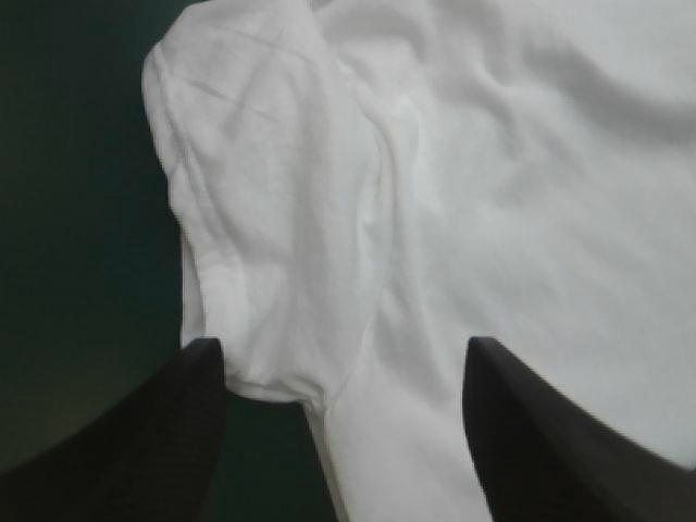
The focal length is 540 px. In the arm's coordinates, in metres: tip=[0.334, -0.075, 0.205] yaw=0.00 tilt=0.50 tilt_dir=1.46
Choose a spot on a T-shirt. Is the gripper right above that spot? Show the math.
T-shirt: at (407, 178)
Where the gripper would land: (334, 345)
Gap right in the picture ≈ 0.035 m
Gap up in the picture ≈ 0.071 m
Picture right, in the arm's axes = (cos(yaw), sin(yaw)) = (cos(0.00), sin(0.00)) = (1.000, 0.000)
Picture up, in the arm's axes = (-sin(yaw), cos(yaw)) = (0.000, 1.000)
Move = gap right × picture right + gap up × picture up = 0.035 × (1.000, 0.000) + 0.071 × (0.000, 1.000) = (0.035, 0.071) m
Target = tip + move = (0.334, -0.075) + (0.035, 0.071) = (0.369, -0.004) m
Length of the move = √(0.035² + 0.071²) = 0.079 m
Lined up (within 0.02 m)? 0.079 ≥ 0.02, so no
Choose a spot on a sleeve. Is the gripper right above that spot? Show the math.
Sleeve: at (266, 141)
Where the gripper would land: (334, 345)
Gap right in the picture ≈ -0.026 m
Gap up in the picture ≈ 0.083 m
Picture right, in the arm's axes = (cos(yaw), sin(yaw)) = (cos(0.00), sin(0.00)) = (1.000, 0.000)
Picture up, in the arm's axes = (-sin(yaw), cos(yaw)) = (0.000, 1.000)
Move = gap right × picture right + gap up × picture up = -0.026 × (1.000, 0.000) + 0.083 × (0.000, 1.000) = (-0.026, 0.083) m
Target = tip + move = (0.334, -0.075) + (-0.026, 0.083) = (0.308, 0.008) m
Length of the move = √((-0.026)² + 0.083²) = 0.087 m
Lined up (within 0.02 m)? 0.087 ≥ 0.02, so no
